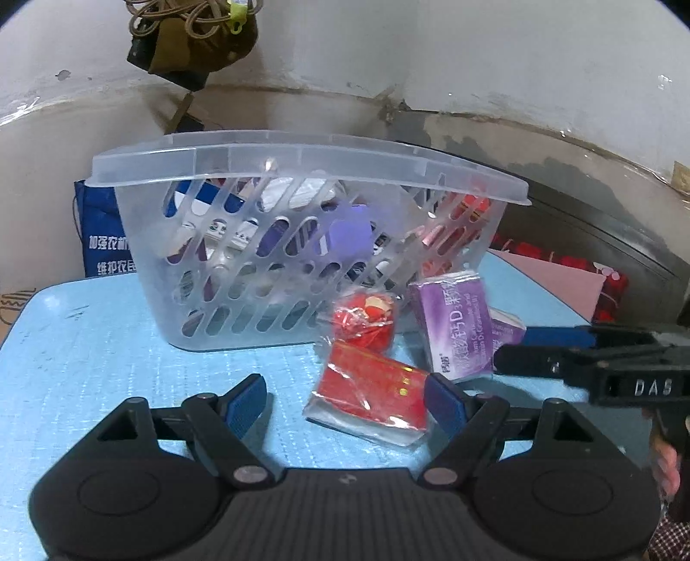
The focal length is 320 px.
Comparing how far the blue shopping bag @ 103,242 and the red foil packet @ 371,393 are from the camera, the farther is the blue shopping bag.
Looking through the camera, the blue table mat @ 87,367 is about 16.4 centimetres away.
From the camera's viewpoint, the farther of the point at 391,461 and the point at 441,411 is the point at 391,461.
